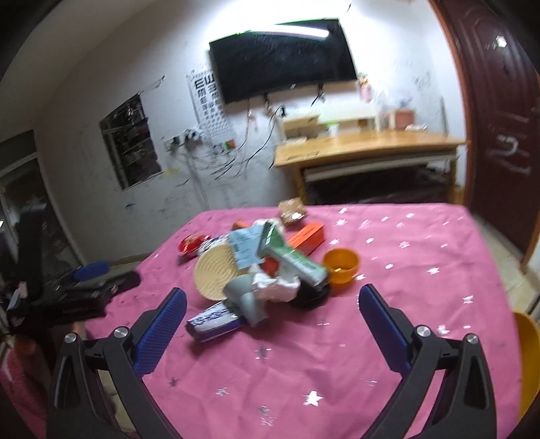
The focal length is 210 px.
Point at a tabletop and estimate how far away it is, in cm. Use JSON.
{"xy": [422, 257], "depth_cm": 19.4}
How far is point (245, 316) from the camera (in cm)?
18.3
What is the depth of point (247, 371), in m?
0.144
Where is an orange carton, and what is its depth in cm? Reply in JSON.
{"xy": [309, 236], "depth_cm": 25.2}
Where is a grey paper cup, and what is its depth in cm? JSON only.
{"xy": [248, 297], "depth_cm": 18.7}
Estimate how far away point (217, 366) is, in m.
0.152
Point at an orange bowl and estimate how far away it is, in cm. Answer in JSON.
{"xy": [341, 265], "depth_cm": 22.3}
